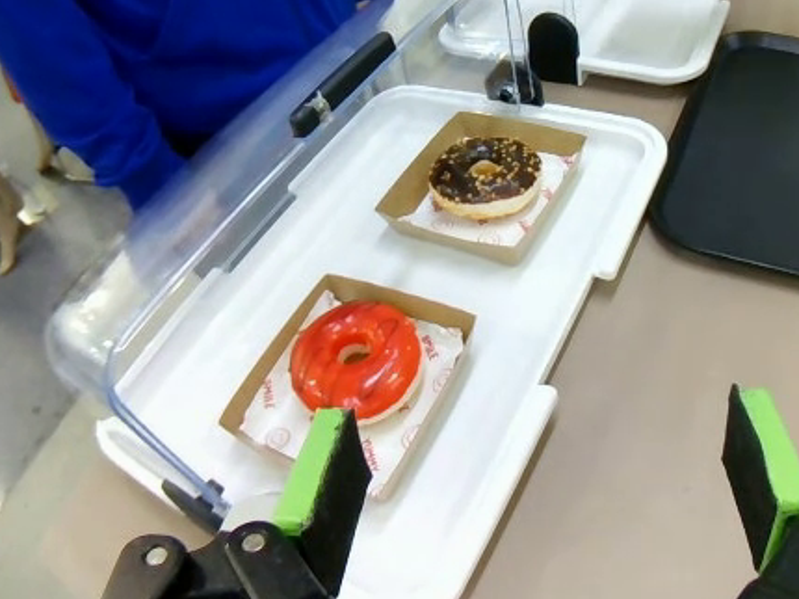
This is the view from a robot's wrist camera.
Prompt: Along the image's horizontal, which way should someone push the chocolate donut near (485,177) to move it toward the red donut near (357,358), left or right?
Response: left

Prompt: If the image were flipped horizontally, which would be further left, the red donut near (357,358) or the chocolate donut near (485,177)?
Response: the chocolate donut

